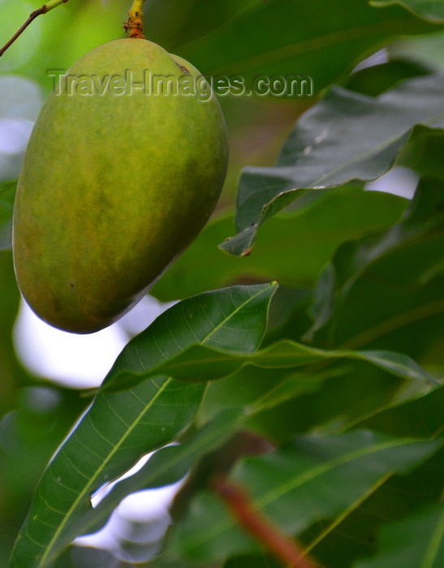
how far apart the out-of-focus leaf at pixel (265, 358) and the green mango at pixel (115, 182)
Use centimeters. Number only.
9.2
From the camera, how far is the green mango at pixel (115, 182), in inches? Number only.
18.4
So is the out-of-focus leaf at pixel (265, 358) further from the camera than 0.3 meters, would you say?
yes
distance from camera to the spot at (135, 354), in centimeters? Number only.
49.5
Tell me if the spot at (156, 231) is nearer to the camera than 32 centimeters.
no
